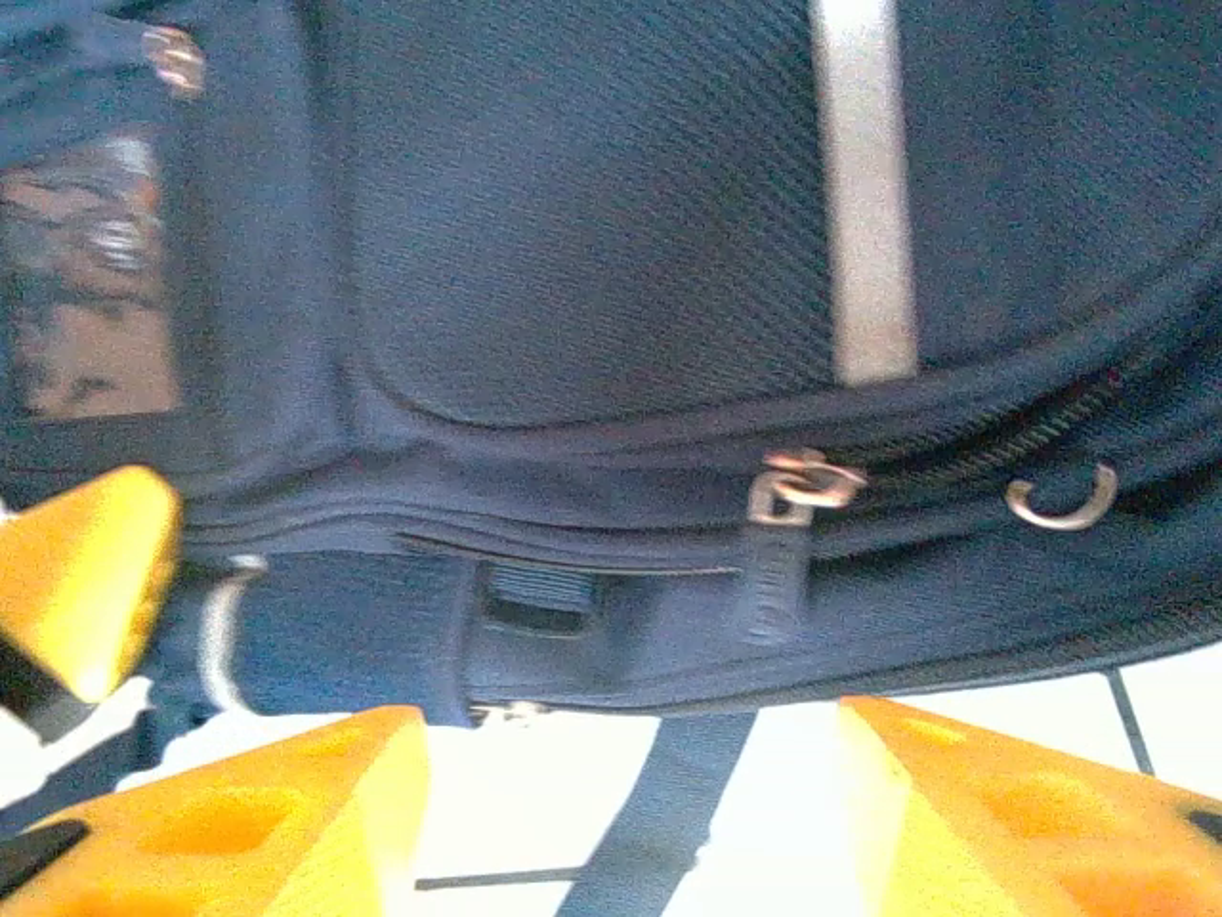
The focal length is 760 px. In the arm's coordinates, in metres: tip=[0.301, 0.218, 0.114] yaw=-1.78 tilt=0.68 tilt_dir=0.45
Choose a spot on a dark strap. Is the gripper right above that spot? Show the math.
Dark strap: at (659, 824)
Going straight down, the gripper lands at: (765, 656)
Gap right in the picture ≈ -0.042 m
Gap up in the picture ≈ -0.055 m
Picture right, in the arm's axes = (cos(yaw), sin(yaw)) = (cos(-1.78), sin(-1.78)) = (-0.208, -0.978)
Picture up, in the arm's axes = (-sin(yaw), cos(yaw)) = (0.978, -0.208)
Move = gap right × picture right + gap up × picture up = -0.042 × (-0.208, -0.978) + (-0.055) × (0.978, -0.208) = (-0.045, 0.053) m
Goal = tip + move = (0.301, 0.218) + (-0.045, 0.053) = (0.256, 0.271) m
Length of the move = √((-0.045)² + 0.053²) = 0.070 m
Lined up (within 0.02 m)? 0.070 ≥ 0.02, so no
